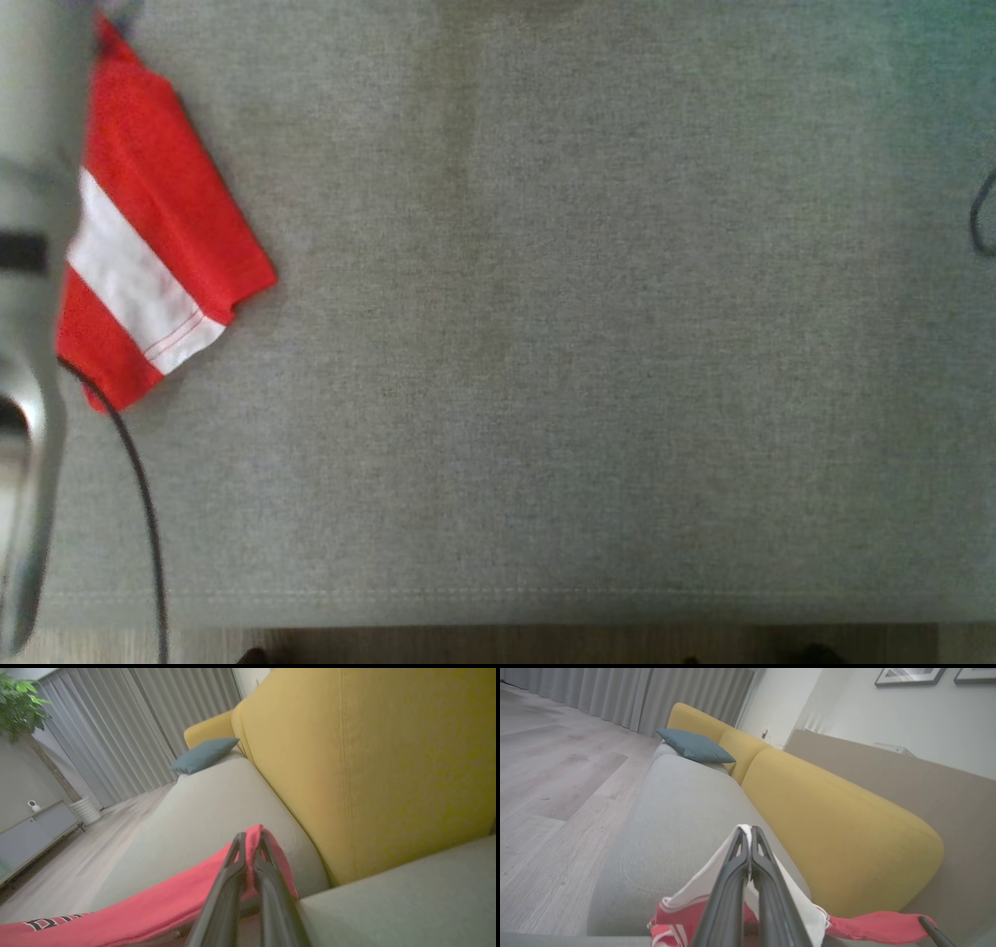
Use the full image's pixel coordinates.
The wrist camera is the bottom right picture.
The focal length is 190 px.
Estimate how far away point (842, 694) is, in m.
1.592
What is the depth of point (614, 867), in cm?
39.0
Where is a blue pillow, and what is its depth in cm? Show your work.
Location: (694, 747)
Edge pixels: (659, 735), (735, 760)
Apparent span = √((735 − 659)² + (760 − 735)²) = 80 px
Real span ≈ 61.7 cm
Depth = focal length × real span ÷ apparent span = 190 × 61.7 ÷ 80 = 146.5 cm
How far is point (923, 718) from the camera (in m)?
0.996
